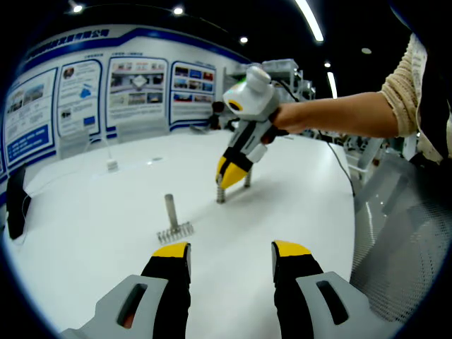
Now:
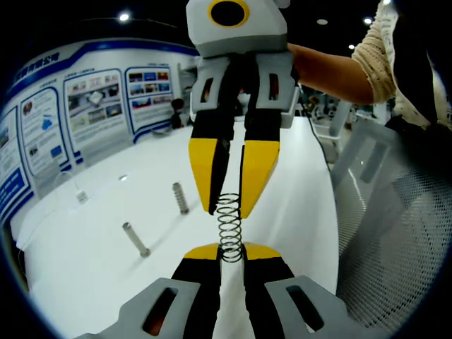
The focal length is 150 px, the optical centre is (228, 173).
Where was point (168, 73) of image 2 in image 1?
[213, 75]
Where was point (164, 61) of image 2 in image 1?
[211, 62]
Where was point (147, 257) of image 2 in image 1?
[176, 233]
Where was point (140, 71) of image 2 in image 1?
[187, 67]
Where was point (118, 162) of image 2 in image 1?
[153, 146]
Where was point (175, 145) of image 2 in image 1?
[211, 144]
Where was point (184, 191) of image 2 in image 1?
hidden
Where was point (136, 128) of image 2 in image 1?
[173, 120]
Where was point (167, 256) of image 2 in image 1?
[197, 235]
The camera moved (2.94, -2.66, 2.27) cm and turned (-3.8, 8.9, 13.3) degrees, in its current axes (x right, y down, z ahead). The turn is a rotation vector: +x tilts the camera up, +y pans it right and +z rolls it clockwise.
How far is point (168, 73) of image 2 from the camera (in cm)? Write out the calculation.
Same point in image 1: (213, 75)
Lens distortion: too large to triangulate
Depth by eye ≈ 213.5 cm
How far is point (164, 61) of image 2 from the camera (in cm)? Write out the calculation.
Same point in image 1: (211, 62)
Lens distortion: too large to triangulate
Depth by eye ≈ 196.2 cm
